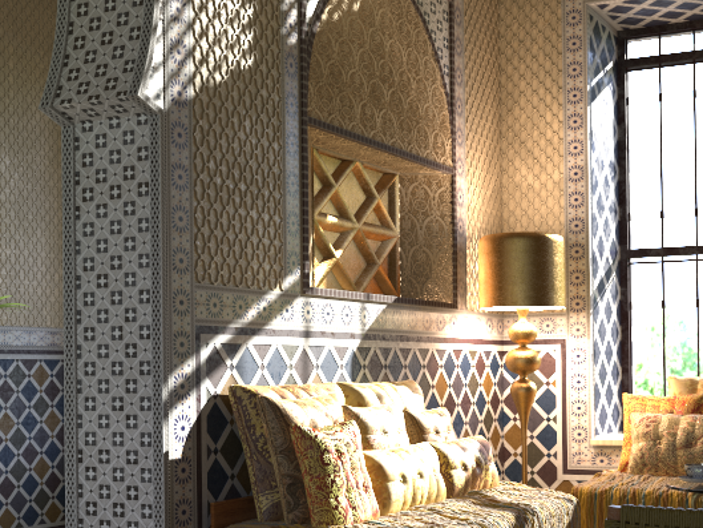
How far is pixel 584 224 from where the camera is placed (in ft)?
34.8

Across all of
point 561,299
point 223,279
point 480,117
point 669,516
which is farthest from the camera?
point 480,117

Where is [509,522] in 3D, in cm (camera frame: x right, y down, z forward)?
(101, 165, 739)

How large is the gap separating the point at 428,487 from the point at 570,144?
4.32 meters

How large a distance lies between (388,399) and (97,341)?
232 cm

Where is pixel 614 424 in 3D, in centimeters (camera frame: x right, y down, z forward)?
(251, 153, 1101)

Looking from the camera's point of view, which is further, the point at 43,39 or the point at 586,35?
the point at 43,39

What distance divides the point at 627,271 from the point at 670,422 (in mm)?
2310

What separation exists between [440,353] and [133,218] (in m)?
3.71

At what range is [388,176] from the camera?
965 cm

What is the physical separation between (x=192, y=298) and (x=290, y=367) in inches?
43.8

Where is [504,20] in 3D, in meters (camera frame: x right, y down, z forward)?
(1.44, -2.26, 11.14)

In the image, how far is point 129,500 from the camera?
21.6 ft

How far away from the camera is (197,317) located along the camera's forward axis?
6.87m

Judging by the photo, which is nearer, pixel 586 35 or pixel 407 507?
pixel 407 507

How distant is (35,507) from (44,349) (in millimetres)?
1687

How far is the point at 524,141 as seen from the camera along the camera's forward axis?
36.0ft

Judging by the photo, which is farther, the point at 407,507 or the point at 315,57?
the point at 315,57

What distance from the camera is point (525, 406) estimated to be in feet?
32.4

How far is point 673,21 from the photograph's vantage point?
11.3 m

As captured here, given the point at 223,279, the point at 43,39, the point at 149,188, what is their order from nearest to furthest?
the point at 149,188, the point at 223,279, the point at 43,39

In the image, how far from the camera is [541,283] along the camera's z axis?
9677mm

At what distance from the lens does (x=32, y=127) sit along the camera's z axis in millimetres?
12984
